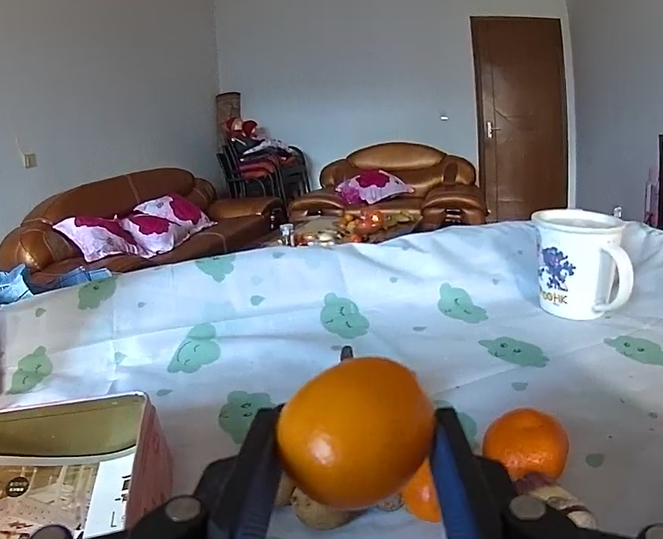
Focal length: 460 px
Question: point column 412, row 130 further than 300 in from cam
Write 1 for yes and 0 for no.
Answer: 0

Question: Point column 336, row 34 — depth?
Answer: about 4139 mm

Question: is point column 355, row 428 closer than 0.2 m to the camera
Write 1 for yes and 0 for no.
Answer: 1

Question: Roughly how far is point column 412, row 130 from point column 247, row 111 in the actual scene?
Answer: about 1712 mm

